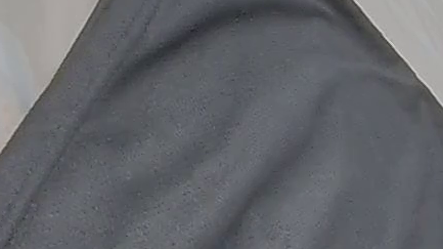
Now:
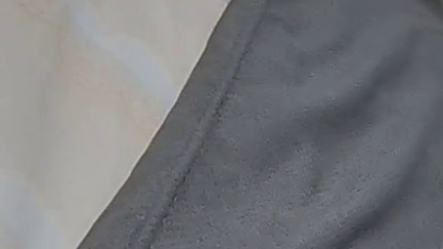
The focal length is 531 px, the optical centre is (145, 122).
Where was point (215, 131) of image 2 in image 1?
out of view
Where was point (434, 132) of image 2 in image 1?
out of view
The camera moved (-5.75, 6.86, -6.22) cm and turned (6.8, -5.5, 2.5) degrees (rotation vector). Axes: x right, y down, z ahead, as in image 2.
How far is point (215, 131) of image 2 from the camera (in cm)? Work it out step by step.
Match in image 1: out of view, so can't triangulate
Depth by eye ≈ 17.1 cm
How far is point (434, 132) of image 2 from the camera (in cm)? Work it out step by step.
Match in image 1: out of view, so can't triangulate
Depth by eye ≈ 25.6 cm
